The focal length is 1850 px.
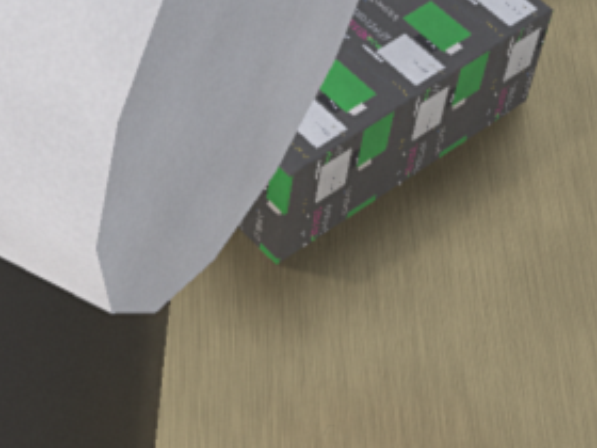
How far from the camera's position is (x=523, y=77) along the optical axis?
1.033 m

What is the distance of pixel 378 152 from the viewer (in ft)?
3.170

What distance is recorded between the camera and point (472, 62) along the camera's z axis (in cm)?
97.3

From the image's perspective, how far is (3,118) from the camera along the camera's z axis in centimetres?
23.7
